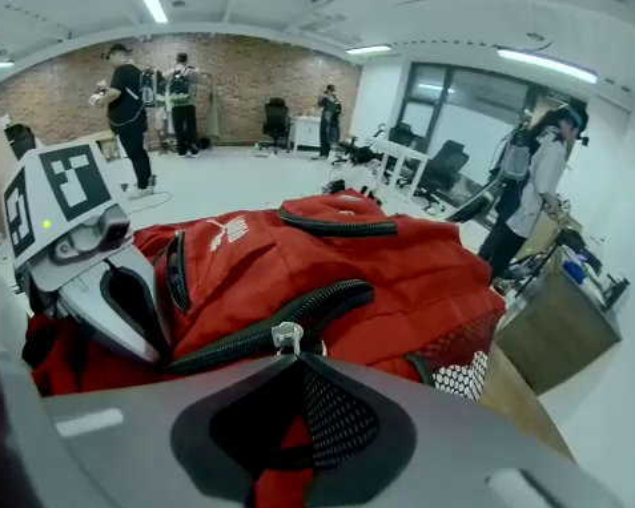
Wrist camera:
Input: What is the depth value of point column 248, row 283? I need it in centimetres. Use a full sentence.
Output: The distance between the lens and point column 248, row 283 is 15.2 cm.
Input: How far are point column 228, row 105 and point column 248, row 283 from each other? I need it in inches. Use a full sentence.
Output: From point column 228, row 105 to point column 248, row 283 it is 197.1 in.
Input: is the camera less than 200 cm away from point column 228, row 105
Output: No.
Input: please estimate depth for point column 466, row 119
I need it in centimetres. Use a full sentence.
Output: The estimated depth of point column 466, row 119 from the camera is 280.8 cm.
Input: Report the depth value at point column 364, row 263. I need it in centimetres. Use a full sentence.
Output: The camera is separated from point column 364, row 263 by 15.4 cm.
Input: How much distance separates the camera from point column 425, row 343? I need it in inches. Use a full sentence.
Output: Seen from the camera, point column 425, row 343 lies at a depth of 5.1 in.
